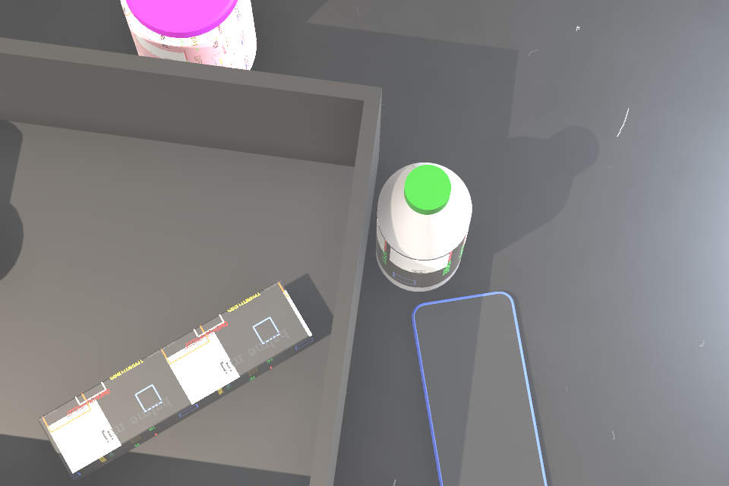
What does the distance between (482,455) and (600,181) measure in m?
0.22

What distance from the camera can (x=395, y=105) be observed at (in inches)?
56.11

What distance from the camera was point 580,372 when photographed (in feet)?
4.53

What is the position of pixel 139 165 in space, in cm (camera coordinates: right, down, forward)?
(-16.6, -5.7, 141.1)

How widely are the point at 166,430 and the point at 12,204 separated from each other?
20.3 centimetres

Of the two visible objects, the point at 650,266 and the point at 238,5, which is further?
the point at 650,266

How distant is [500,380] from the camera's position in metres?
1.37

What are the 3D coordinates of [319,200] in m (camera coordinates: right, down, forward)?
(-0.033, -0.031, 1.405)

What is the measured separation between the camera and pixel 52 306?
1387 millimetres

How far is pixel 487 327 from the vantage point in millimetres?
1379

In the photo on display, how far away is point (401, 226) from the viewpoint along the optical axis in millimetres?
1259

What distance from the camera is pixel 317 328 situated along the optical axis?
4.540 ft

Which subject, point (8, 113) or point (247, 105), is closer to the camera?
point (247, 105)

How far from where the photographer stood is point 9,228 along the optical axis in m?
1.40

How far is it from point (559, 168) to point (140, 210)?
310mm

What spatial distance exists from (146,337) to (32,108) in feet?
0.60

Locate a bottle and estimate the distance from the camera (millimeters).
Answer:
(421,225), 1250 millimeters
